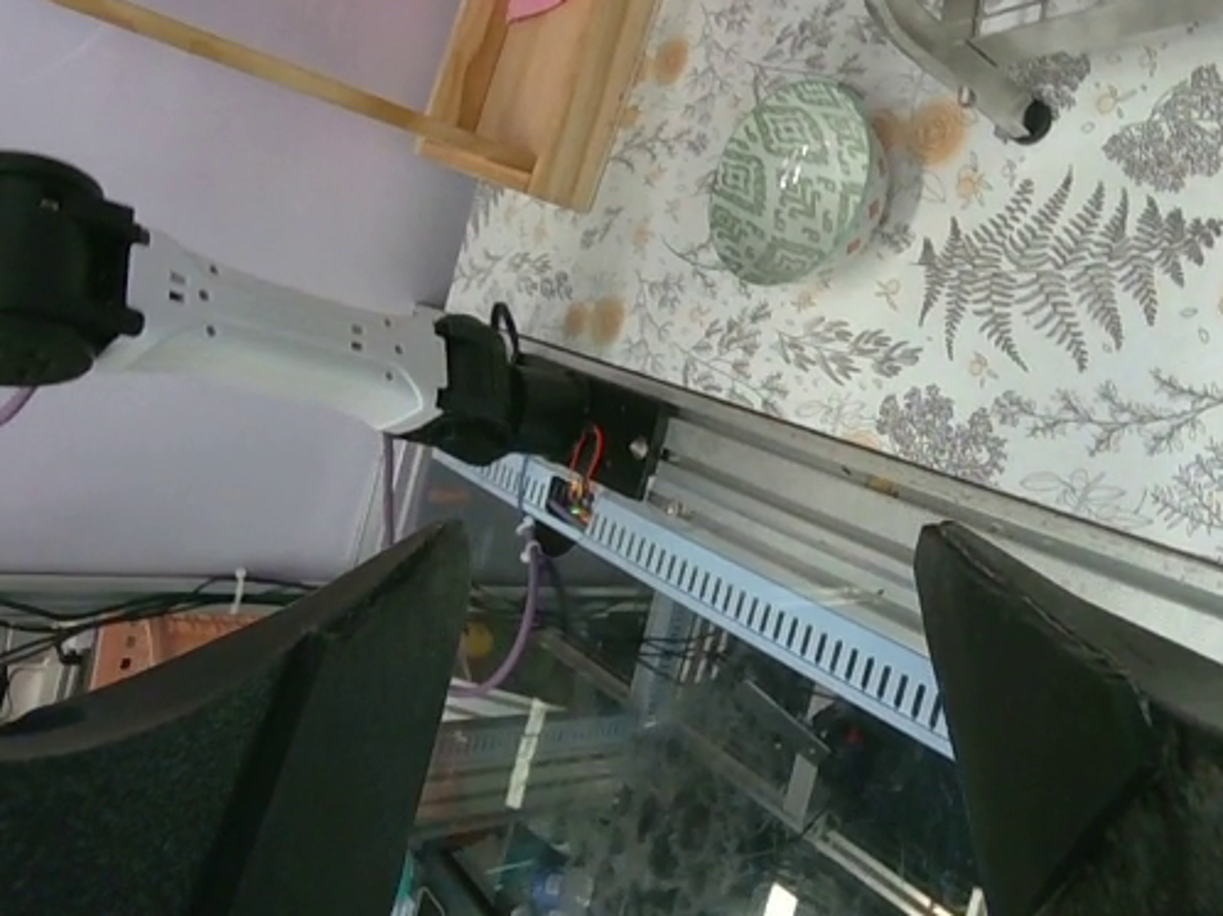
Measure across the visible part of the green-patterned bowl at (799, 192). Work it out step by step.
Real size ≈ 10.2 cm
Edge pixels: (756, 106), (827, 263)
Apparent size = √((827 - 756)² + (263 - 106)²) = 172 px
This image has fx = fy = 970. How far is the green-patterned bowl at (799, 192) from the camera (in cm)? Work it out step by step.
Distance = focal length × real size / apparent size = 970 × 10.2 / 172 = 57.5 cm
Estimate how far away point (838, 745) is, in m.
0.517
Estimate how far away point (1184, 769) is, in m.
0.066
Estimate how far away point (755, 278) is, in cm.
55.2
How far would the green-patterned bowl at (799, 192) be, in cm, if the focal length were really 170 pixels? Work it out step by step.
Distance = focal length × real size / apparent size = 170 × 10.2 / 172 = 10.1 cm
